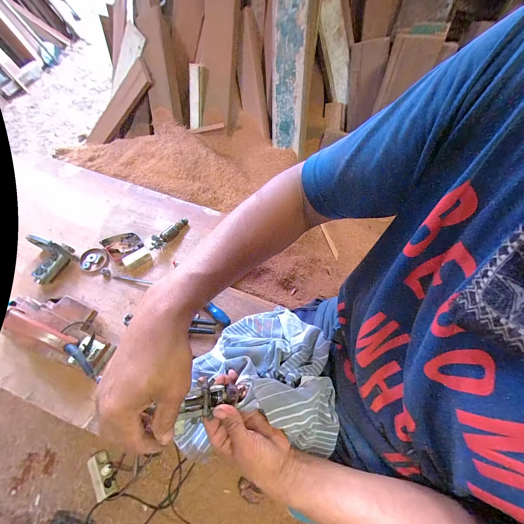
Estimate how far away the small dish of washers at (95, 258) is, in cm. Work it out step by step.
Edge pixels: (79, 260), (107, 260)
True size ≈ 7.9 cm
Size in the image = 107 - 79 = 28 px
Focal length ≈ 250 px
Depth = focal length * true size / size in the image = 250 * 7.9 / 28 = 70.5 cm
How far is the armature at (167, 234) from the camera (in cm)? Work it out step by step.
Edge pixels: (149, 246), (188, 224)
True size ≈ 13.1 cm
Size in the image = sqrt((188 - 149)^2 + (246 - 224)^2) = 45 px
Depth = focal length * true size / size in the image = 250 * 13.1 / 45 = 72.8 cm
